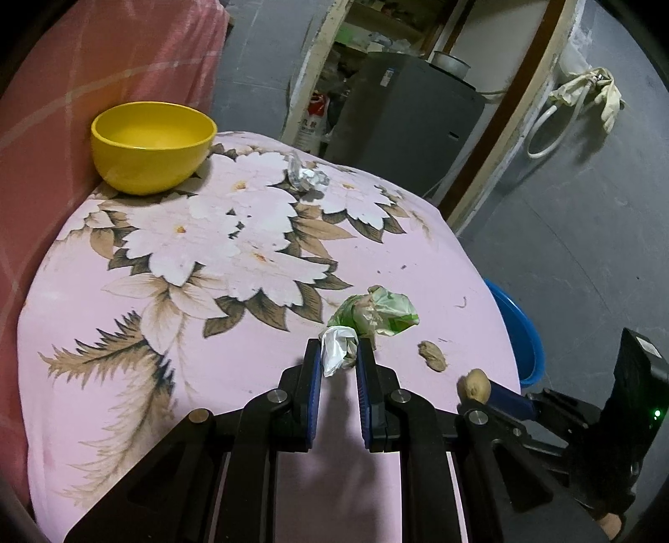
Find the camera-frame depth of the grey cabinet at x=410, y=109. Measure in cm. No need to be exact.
88
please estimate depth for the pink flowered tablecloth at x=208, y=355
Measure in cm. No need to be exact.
12
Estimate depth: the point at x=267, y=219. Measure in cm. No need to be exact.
23
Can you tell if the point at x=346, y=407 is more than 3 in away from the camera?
Yes.
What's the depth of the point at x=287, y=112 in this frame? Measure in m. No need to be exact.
0.55
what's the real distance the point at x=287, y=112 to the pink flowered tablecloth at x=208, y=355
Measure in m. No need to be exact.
0.65
